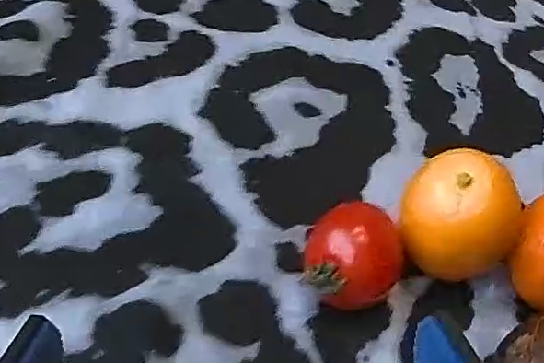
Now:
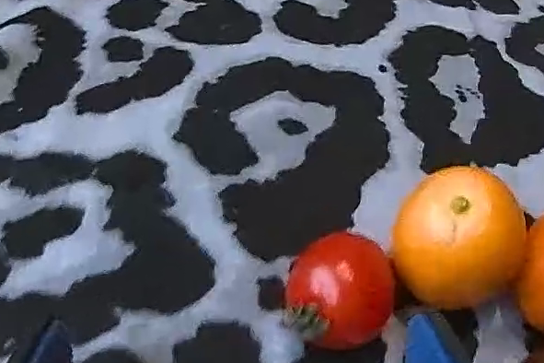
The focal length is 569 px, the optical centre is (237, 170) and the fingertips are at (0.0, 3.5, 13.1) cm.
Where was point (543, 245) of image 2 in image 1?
[536, 223]
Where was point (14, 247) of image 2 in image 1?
[46, 205]
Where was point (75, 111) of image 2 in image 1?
[105, 84]
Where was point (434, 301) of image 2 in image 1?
[437, 273]
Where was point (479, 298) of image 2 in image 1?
[477, 271]
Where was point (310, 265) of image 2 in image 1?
[327, 229]
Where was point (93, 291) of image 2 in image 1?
[122, 248]
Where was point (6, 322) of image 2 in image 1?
[38, 275]
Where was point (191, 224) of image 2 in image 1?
[215, 192]
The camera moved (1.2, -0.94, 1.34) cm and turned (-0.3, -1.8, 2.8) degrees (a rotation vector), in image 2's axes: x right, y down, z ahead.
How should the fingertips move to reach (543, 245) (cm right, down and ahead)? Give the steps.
In image 1: (536, 223)
Lens distortion: too large to triangulate
Depth by eye ≈ 13.6 cm
Right of the camera ≈ 8.2 cm
Down from the camera ≈ 2.0 cm
Offset = (right, down, depth) - fingertips = (8.2, 2.0, 13.6) - (0.0, 3.5, 13.1) = (8.2, -1.5, 0.5) cm
If I closed now, would that point be between the fingertips? no
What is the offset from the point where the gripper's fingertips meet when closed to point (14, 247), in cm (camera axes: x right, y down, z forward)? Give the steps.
In image 1: (46, 205)
Lens distortion: too large to triangulate
Depth by eye ≈ 15.3 cm
Right of the camera ≈ -6.4 cm
Down from the camera ≈ 2.2 cm
Offset = (right, down, depth) - fingertips = (-6.4, 2.2, 15.3) - (0.0, 3.5, 13.1) = (-6.4, -1.3, 2.2) cm
If I closed now, would that point be between the fingertips? no
